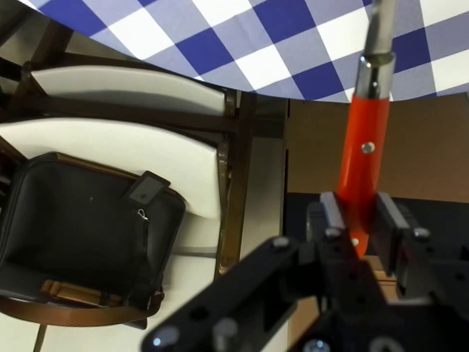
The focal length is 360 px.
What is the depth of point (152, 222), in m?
0.891
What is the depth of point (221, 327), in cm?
8.5
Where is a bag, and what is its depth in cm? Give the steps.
Location: (71, 258)
Edges: (60, 324), (83, 160)
Apparent span = √((83 - 60)² + (324 - 160)²) = 166 px
Real span ≈ 34.0 cm
Depth = focal length × real span / apparent span = 360 × 34.0 / 166 = 73.7 cm
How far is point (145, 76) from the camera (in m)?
0.784
